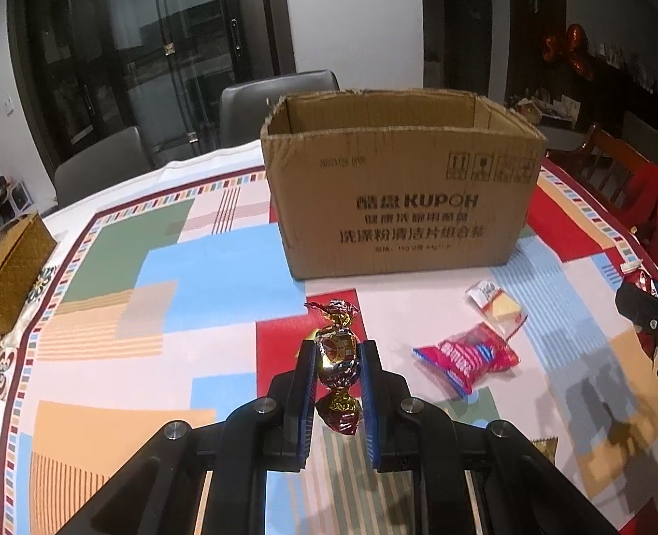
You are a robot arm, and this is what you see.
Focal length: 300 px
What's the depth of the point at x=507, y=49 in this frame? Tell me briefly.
62 inches, roughly.

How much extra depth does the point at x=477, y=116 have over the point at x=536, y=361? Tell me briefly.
3 inches behind.

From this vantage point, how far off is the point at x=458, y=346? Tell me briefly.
8 inches from the camera.

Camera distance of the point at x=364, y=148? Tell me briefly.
Looks like 8 inches.

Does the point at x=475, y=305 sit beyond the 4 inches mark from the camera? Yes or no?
Yes

